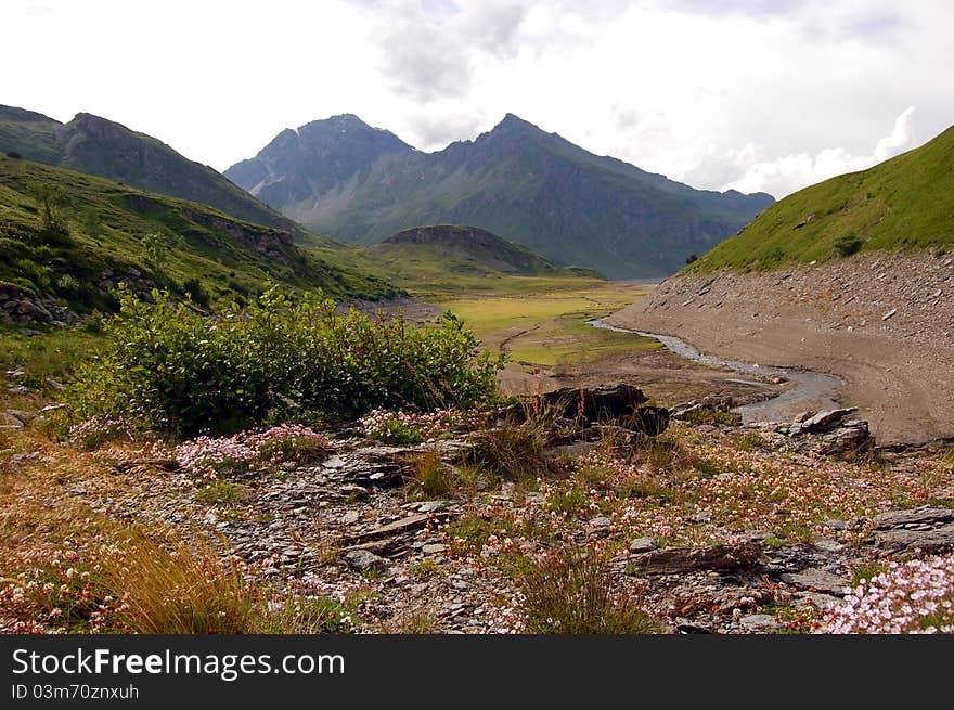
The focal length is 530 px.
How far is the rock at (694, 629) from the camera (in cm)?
545.3
